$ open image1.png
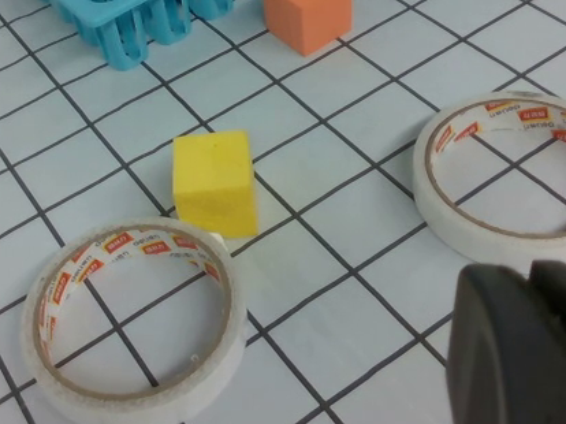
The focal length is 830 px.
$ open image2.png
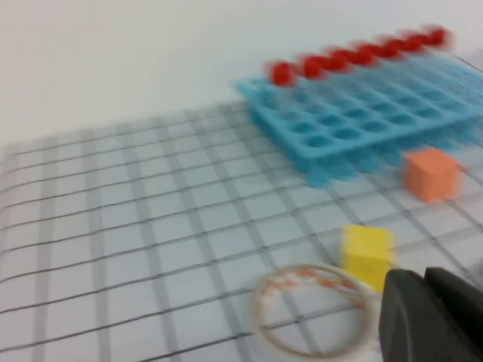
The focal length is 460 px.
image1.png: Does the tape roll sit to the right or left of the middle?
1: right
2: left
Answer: 2: left
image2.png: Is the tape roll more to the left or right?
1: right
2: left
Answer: 1: right
